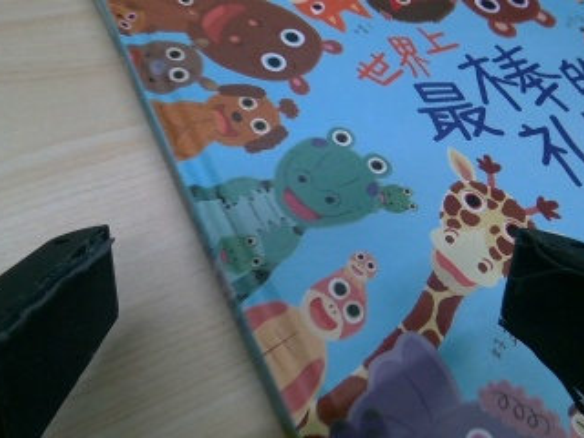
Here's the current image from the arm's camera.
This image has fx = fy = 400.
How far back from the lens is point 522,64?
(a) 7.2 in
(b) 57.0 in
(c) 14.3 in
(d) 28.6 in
(a)
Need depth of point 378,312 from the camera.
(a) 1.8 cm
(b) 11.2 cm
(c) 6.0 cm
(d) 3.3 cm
(b)
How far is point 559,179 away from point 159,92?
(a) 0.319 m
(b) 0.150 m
(b)
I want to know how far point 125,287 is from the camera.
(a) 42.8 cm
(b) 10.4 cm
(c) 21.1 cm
(b)
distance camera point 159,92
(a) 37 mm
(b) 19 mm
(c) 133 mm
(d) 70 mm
(c)
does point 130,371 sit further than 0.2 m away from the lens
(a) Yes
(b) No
(b)
